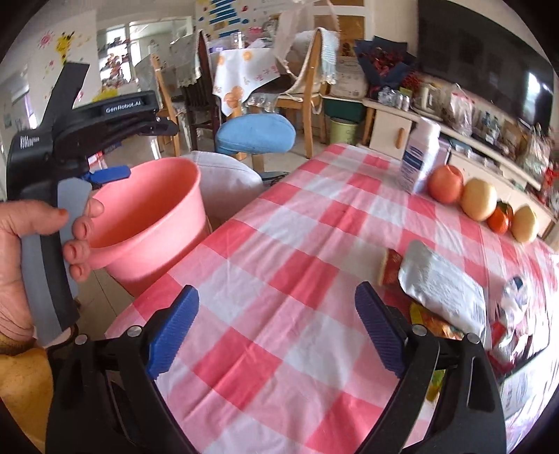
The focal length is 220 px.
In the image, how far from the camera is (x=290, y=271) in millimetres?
219

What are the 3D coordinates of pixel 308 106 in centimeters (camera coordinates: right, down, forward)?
(19.7, -74.7, 115.8)

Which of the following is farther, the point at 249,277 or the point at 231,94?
the point at 231,94

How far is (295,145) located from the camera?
158.2 cm

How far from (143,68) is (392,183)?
1.774 m

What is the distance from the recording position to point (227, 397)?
0.126m

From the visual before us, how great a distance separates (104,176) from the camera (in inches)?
7.23

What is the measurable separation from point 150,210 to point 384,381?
426mm

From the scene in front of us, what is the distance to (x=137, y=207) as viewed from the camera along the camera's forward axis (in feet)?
1.091

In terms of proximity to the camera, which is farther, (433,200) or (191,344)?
(433,200)

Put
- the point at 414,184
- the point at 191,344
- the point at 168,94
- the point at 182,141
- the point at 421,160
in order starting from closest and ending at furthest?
the point at 191,344, the point at 421,160, the point at 414,184, the point at 168,94, the point at 182,141

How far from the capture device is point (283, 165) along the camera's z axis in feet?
4.412

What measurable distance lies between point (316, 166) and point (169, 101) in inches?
57.95

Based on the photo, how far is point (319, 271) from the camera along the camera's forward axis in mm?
218

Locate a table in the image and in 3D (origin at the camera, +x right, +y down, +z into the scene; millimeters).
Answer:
(280,279), at (4, 52, 212)

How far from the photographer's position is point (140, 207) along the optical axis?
33.7 centimetres

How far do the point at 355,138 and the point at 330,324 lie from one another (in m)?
1.512

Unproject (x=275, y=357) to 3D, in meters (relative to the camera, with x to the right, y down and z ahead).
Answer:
(-0.001, 0.107, 0.154)
